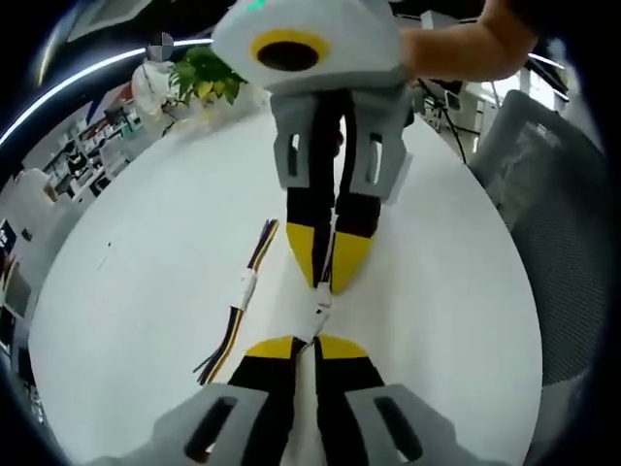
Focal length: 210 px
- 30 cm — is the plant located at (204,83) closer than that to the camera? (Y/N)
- N.
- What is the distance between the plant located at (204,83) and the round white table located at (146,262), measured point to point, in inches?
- I get 21.1 in.
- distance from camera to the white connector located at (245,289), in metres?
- Depth: 0.145 m.
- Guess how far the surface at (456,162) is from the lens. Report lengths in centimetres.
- I'd estimate 24.3 cm.
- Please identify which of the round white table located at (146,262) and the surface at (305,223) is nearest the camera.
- The surface at (305,223) is closer to the camera.
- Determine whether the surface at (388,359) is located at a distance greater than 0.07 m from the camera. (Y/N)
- Y.
